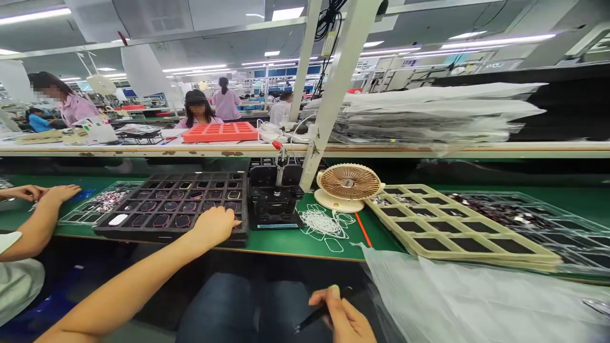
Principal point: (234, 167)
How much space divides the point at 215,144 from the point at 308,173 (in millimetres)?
381

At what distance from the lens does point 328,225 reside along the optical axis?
1.510ft

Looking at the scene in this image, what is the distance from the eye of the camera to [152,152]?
24.98 inches

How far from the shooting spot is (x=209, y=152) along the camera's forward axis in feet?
1.957

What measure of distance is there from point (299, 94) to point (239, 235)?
0.835 metres

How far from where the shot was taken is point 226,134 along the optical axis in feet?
2.078

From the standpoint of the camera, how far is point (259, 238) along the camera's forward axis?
43.7 cm

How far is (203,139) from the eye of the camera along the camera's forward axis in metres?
0.631

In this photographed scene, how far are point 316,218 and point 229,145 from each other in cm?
45.8

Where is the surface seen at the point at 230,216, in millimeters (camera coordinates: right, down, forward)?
(-9, 154, 361)

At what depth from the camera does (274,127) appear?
715mm

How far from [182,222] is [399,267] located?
0.550 metres

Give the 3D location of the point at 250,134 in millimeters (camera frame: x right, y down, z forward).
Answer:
(67, -184, 628)

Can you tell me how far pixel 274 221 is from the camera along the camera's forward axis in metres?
0.473

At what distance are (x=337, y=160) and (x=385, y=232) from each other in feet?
1.576

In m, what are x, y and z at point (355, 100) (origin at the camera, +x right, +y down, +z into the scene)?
(0.296, -0.218, 0.368)

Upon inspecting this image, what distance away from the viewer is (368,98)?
1.174 ft
